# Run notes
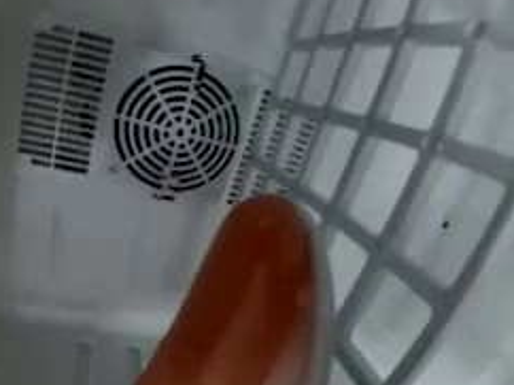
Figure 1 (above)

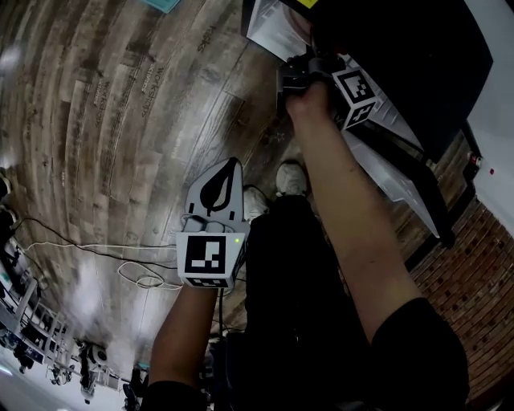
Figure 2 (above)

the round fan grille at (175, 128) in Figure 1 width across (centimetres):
8.0
